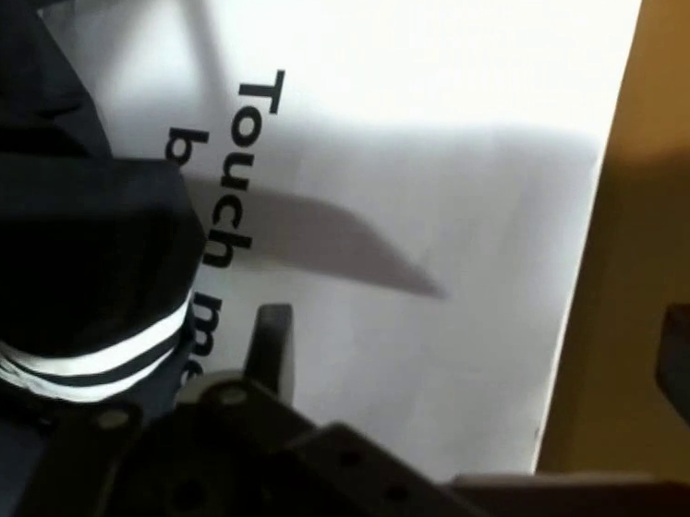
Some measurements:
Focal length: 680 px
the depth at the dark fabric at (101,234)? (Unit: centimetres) approximately 21.1 cm
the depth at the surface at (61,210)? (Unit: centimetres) approximately 20.8 cm
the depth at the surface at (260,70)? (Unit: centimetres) approximately 26.3 cm
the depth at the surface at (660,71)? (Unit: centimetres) approximately 19.9 cm
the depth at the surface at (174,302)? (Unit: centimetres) approximately 22.8 cm
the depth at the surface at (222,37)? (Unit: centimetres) approximately 27.4 cm
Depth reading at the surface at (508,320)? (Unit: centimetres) approximately 20.3 cm
